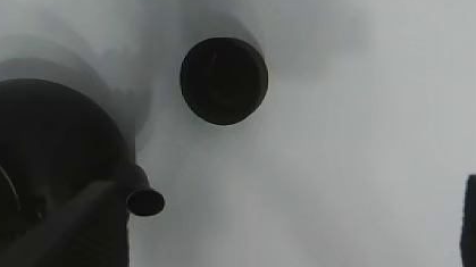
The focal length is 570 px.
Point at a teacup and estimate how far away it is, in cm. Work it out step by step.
Position in the image: (223, 78)
Endpoints: (181, 81), (267, 81)
Span in pixels = 267 - 181 = 86 px
Physical span ~ 4.9 cm
Depth = focal length * physical span / span in pixels = 570 * 4.9 / 86 = 32.5 cm
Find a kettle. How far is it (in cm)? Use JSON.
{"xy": [21, 165], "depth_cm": 27.6}
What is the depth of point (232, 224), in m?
0.354
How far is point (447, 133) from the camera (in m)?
0.314
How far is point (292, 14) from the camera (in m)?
0.330
